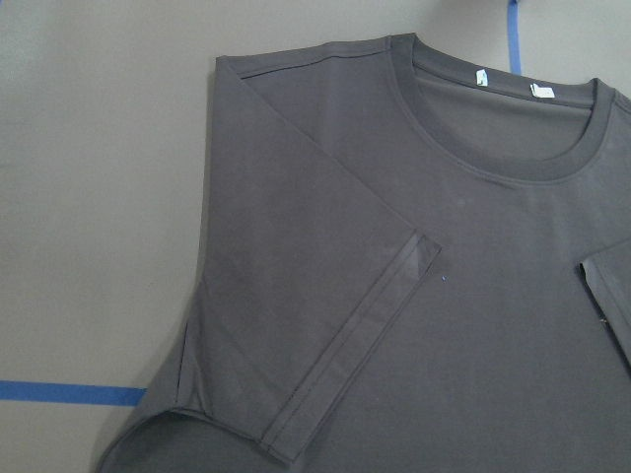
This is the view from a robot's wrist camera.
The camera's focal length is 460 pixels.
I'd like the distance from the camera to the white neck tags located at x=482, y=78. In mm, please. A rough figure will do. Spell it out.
three hundred seventy-five millimetres

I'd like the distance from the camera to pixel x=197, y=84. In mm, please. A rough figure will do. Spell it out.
three hundred twenty-eight millimetres

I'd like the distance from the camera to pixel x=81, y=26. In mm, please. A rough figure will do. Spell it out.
three hundred twenty-four millimetres

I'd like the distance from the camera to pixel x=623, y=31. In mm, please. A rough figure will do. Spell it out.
four hundred twenty-six millimetres

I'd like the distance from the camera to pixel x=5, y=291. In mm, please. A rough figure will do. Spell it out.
two hundred sixty-six millimetres

